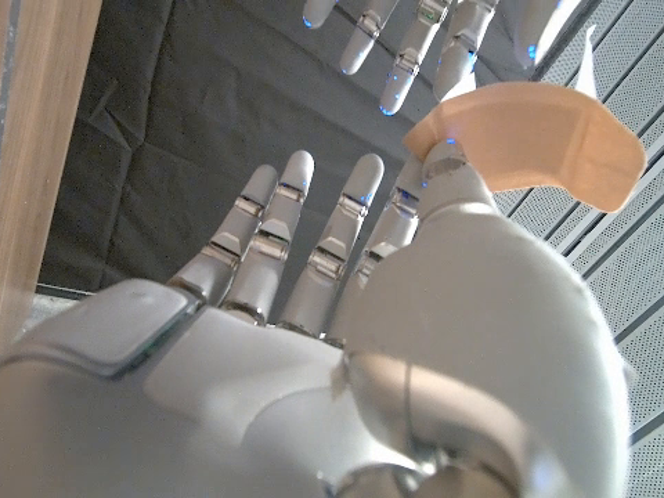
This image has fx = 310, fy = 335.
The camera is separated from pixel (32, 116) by 0.358 m.
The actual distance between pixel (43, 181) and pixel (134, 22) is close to 0.293 m.
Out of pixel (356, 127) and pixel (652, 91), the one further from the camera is pixel (652, 91).
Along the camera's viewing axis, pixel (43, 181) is 0.466 m out.
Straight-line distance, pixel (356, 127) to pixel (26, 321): 0.836 m.
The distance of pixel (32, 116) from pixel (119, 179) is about 0.285 m.
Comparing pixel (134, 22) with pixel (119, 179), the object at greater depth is pixel (119, 179).
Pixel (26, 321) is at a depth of 0.627 m.
